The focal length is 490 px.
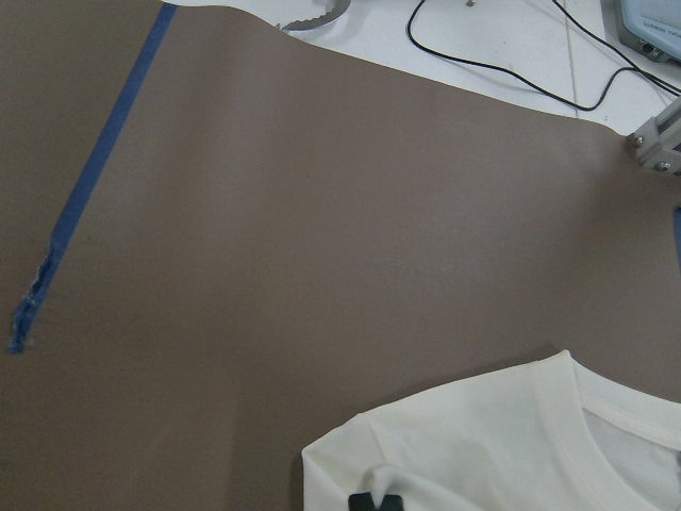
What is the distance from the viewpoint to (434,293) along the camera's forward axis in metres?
0.299

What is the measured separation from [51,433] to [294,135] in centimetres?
21.5

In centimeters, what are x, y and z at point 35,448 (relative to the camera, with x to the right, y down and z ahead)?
(-13.5, 8.4, 21.8)

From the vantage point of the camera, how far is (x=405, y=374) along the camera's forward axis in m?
0.273

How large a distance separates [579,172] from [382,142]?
154 mm

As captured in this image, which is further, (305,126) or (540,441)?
(305,126)

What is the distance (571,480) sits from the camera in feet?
0.869

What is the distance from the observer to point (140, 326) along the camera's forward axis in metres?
0.251

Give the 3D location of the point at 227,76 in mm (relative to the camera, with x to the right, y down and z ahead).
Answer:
(-77, -123, 334)

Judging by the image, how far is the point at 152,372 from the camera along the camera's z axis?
0.243m

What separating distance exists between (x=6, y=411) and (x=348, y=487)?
0.522 feet

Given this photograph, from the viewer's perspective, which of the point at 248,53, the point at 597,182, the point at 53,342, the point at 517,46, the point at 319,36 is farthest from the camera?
the point at 517,46

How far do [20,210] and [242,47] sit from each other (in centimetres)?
18.0

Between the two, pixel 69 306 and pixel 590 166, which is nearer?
pixel 69 306

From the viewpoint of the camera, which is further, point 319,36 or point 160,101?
point 319,36

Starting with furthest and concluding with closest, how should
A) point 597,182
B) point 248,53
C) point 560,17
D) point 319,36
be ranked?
point 560,17 → point 319,36 → point 597,182 → point 248,53

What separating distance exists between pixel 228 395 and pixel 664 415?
0.844ft

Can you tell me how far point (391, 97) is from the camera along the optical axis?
1.183 feet

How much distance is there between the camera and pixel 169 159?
11.68 inches

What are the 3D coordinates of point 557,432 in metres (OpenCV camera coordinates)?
(0.120, 0.097, 0.274)

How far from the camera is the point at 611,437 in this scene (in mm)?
285

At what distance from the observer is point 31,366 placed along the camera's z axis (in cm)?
23.2

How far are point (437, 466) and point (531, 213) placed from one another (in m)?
0.185
